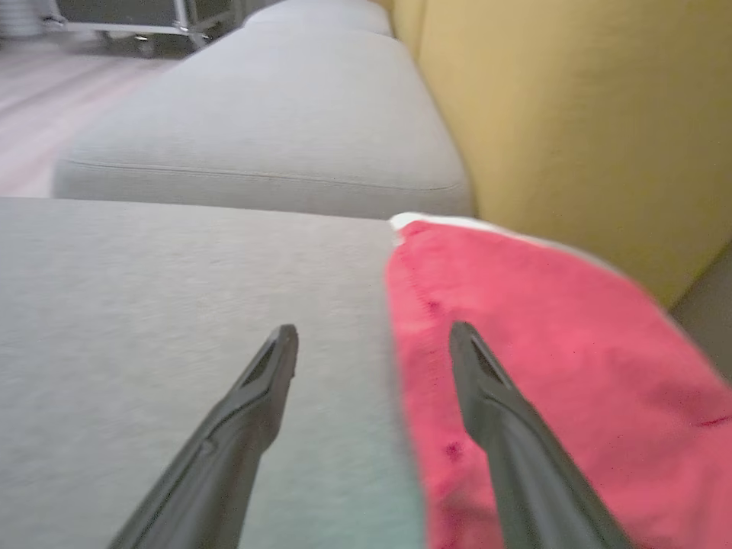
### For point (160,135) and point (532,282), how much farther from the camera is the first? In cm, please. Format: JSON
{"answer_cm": 29.2}

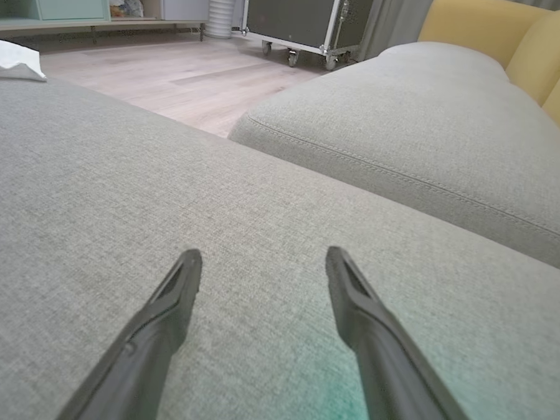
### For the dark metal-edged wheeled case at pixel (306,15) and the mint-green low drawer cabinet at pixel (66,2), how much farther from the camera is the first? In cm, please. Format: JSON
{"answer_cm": 55.4}

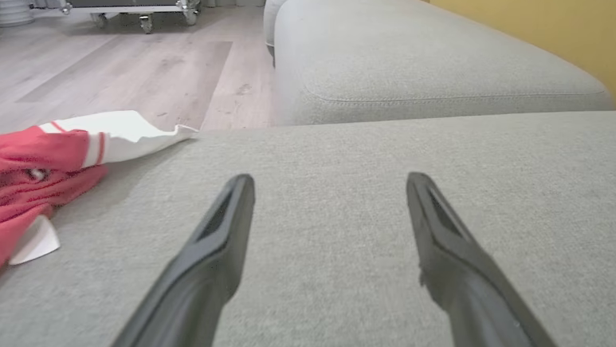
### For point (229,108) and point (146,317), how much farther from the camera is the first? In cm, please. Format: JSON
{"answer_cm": 133.9}

